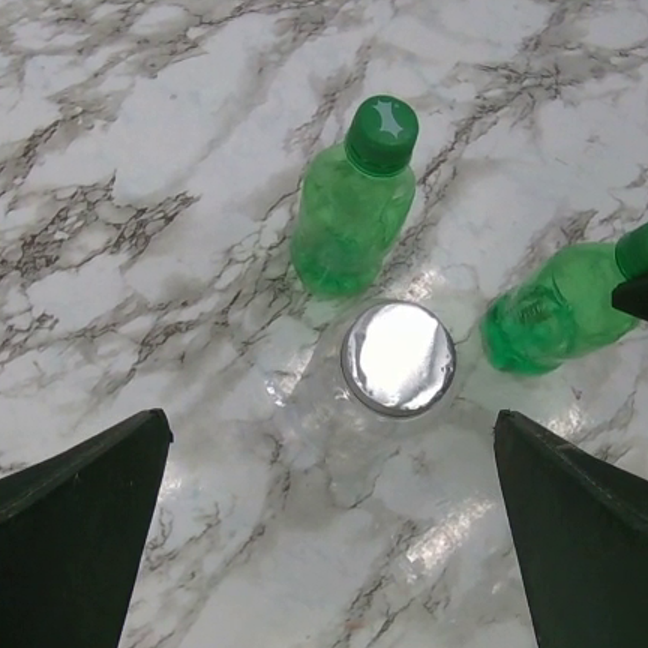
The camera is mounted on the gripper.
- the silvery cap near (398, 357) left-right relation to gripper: right
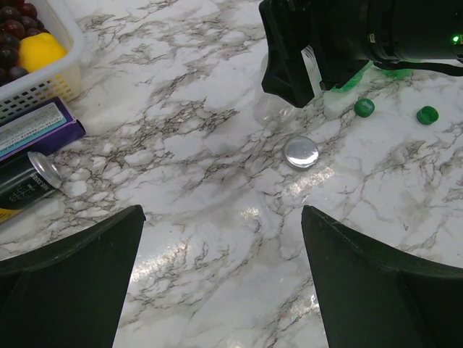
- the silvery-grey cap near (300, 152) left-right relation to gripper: right
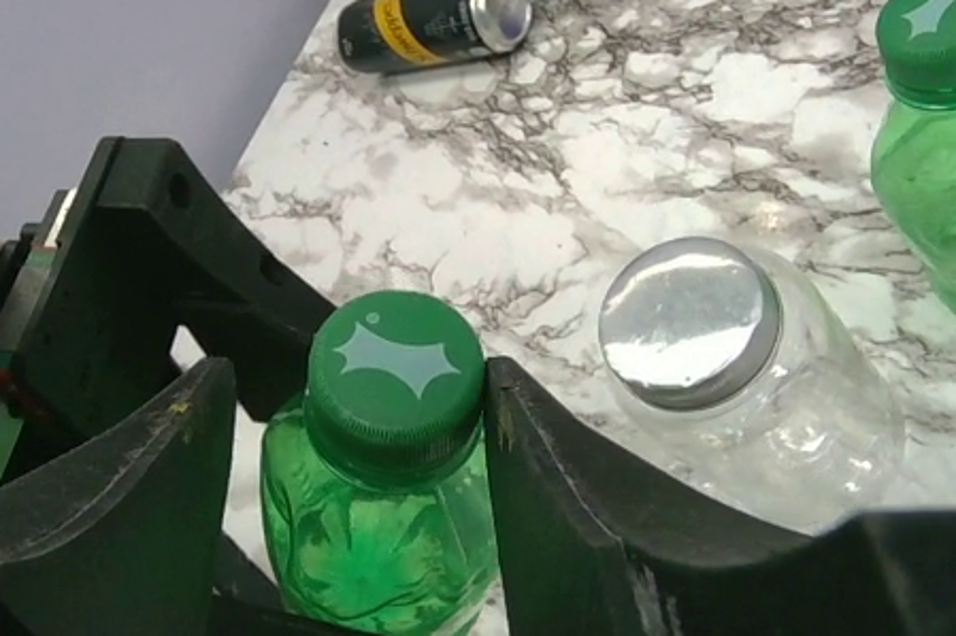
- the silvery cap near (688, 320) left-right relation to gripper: right
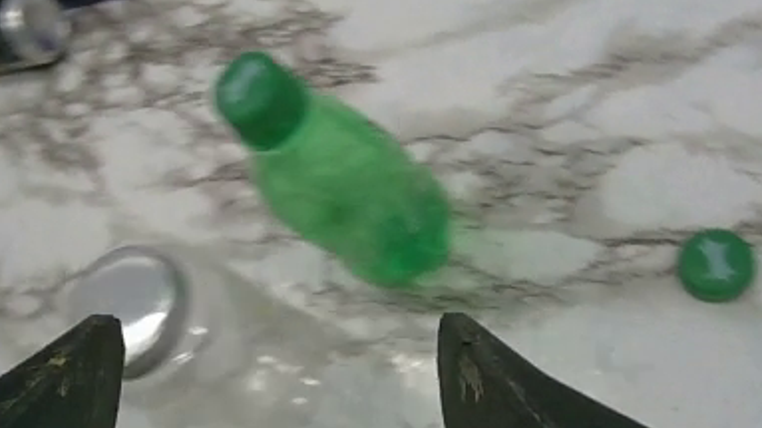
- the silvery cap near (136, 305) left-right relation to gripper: left
